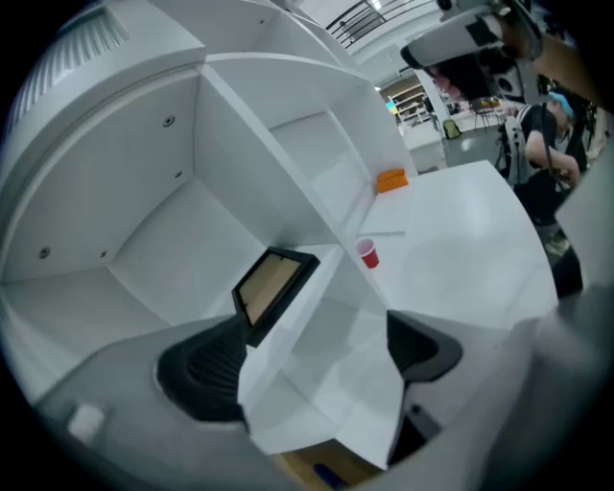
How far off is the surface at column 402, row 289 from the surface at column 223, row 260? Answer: It comes to 45.7 centimeters.
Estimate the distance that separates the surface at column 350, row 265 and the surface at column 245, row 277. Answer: Estimated: 19.2 centimeters.
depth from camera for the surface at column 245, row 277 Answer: 25.6 centimeters from the camera.
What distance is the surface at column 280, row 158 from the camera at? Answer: The surface at column 280, row 158 sits about 12.7 centimeters away.
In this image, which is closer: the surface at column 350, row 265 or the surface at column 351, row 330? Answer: Looks like the surface at column 350, row 265.
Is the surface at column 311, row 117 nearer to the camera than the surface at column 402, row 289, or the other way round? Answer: The surface at column 402, row 289 is nearer.
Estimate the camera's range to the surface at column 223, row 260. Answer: Somewhere near 30.2 centimeters.
